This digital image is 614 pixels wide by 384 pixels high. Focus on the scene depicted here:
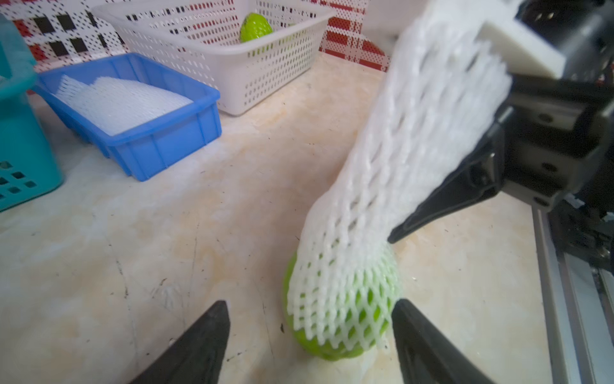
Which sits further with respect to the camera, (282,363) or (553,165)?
(282,363)

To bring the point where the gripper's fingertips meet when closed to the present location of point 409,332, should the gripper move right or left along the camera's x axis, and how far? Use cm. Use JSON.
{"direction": "right", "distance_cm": 3.7}

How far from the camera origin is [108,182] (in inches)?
9.54

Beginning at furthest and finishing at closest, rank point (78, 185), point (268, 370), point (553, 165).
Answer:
point (78, 185) → point (268, 370) → point (553, 165)

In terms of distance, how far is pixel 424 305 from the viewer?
0.187m

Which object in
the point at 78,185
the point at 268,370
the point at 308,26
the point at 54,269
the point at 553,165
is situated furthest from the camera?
the point at 308,26

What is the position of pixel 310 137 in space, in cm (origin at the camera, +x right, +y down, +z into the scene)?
(0.0, -7.5, 33.4)

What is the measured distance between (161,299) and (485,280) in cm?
29.0

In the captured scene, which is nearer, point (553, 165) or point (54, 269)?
point (553, 165)

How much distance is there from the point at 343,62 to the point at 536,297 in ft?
1.827

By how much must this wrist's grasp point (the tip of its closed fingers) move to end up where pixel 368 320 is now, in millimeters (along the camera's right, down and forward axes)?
(29, 10, 12)

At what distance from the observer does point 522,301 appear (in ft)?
0.652

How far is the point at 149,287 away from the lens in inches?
6.96

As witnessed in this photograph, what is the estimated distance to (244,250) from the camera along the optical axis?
20.4cm

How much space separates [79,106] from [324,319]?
326mm

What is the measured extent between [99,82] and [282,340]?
369 millimetres

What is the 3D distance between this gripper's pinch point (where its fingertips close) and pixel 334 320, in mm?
19

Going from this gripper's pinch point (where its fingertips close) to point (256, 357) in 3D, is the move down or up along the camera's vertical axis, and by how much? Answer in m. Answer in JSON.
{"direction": "down", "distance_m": 0.061}

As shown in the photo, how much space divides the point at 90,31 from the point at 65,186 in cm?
37.5

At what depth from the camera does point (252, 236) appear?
215 mm

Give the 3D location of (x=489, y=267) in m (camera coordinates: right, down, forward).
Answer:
(0.181, 0.074, 0.218)

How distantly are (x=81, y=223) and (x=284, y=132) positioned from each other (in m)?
0.250

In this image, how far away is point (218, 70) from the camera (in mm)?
273

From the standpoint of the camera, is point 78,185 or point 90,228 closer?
point 90,228

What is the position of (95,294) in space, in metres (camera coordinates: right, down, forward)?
(-0.170, 0.077, 0.170)

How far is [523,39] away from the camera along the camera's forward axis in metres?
0.070

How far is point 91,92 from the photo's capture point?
24.8 centimetres
